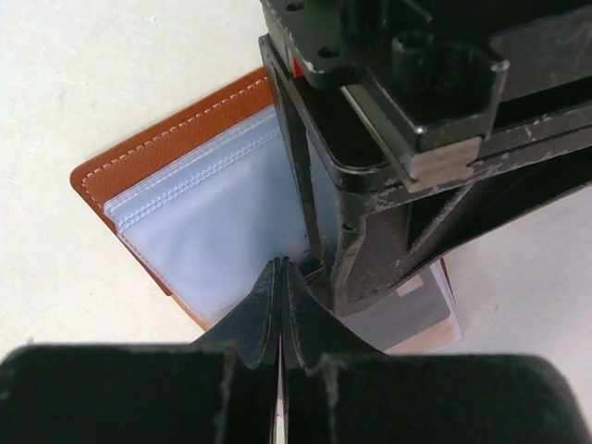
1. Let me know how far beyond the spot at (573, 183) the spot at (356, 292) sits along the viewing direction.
Around 3.0 cm.
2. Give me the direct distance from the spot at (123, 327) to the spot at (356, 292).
Around 10.0 cm.
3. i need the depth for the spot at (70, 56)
Around 11.0 cm.
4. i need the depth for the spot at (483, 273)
Around 18.6 cm.
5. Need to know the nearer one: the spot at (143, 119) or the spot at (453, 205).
The spot at (453, 205).
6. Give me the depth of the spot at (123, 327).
Around 16.1 cm.
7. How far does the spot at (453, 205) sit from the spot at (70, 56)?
Around 10.9 cm.
